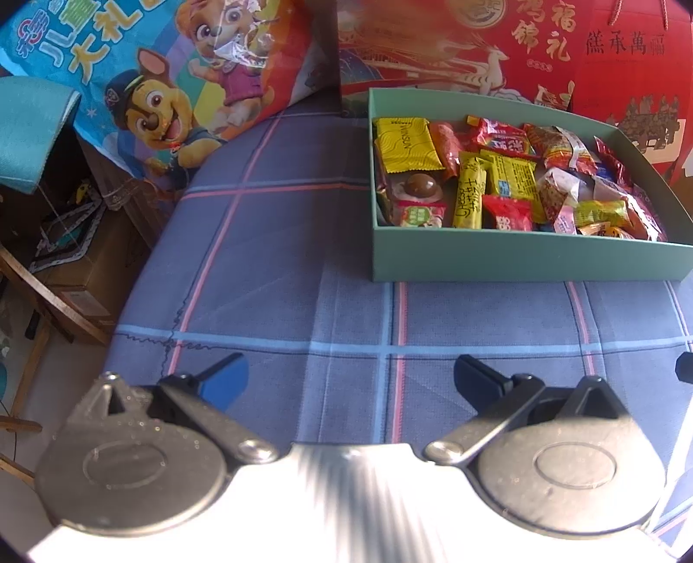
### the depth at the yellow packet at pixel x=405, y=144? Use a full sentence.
The yellow packet at pixel x=405, y=144 is at a depth of 12.2 inches.

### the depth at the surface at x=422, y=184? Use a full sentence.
The surface at x=422, y=184 is at a depth of 11.0 inches.

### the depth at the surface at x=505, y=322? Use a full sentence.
The surface at x=505, y=322 is at a depth of 8.5 inches.

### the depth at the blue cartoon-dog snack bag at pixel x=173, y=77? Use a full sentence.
The blue cartoon-dog snack bag at pixel x=173, y=77 is at a depth of 11.7 inches.

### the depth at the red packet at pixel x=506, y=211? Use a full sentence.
The red packet at pixel x=506, y=211 is at a depth of 9.7 inches.

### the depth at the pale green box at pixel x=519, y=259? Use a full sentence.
The pale green box at pixel x=519, y=259 is at a depth of 8.3 inches.

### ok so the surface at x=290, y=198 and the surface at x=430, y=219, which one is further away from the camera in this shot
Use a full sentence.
Ranking the surface at x=290, y=198 and the surface at x=430, y=219 by depth, the farther comes out as the surface at x=290, y=198.

